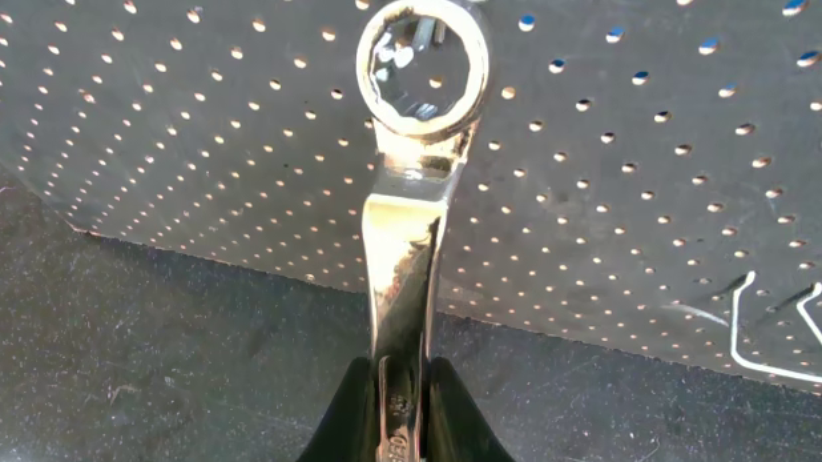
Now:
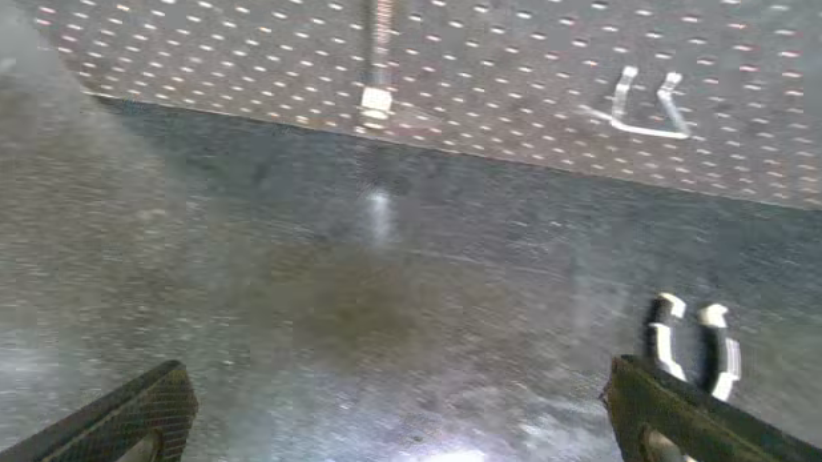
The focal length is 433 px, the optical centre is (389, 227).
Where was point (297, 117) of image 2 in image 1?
[305, 275]
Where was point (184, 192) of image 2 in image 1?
[162, 363]
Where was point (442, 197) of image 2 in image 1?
[479, 388]
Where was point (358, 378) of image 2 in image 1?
out of view
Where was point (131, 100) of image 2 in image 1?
[118, 239]
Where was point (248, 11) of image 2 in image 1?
[241, 177]
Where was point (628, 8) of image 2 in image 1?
[756, 214]
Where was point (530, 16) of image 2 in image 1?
[608, 211]
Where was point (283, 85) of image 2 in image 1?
[288, 245]
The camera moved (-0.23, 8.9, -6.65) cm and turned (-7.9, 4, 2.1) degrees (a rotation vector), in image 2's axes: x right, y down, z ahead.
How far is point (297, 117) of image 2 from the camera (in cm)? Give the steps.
In image 1: (305, 275)
Lens distortion: small
Without the rotation = (305, 275) rotated by (7.9, -4, -2.1) degrees = (274, 219)
Shift in y = 219 − 117 = 102 px
Pixels from centre = 219 − 227 = -8 px
Depth = (focal length × move down − pixels from centre × move ahead) ÷ shift = (433 × 8.9 − (-8) × (-6.65)) ÷ 102 = (3853.7 − 53.2) ÷ 102 = 3800.5 ÷ 102 = 37.3 cm
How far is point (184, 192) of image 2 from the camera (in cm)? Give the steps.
In image 1: (162, 363)
Lens distortion: small
Without the rotation = (162, 363) rotated by (7.9, -4, -2.1) degrees = (135, 312)
Shift in y = 312 − 192 = 120 px
Pixels from centre = 312 − 227 = 85 px
Depth = (focal length × move down − pixels from centre × move ahead) ÷ shift = (433 × 8.9 − 85 × (-6.65)) ÷ 120 = (3853.7 − (-565.25)) ÷ 120 = 4418.95 ÷ 120 = 36.8 cm
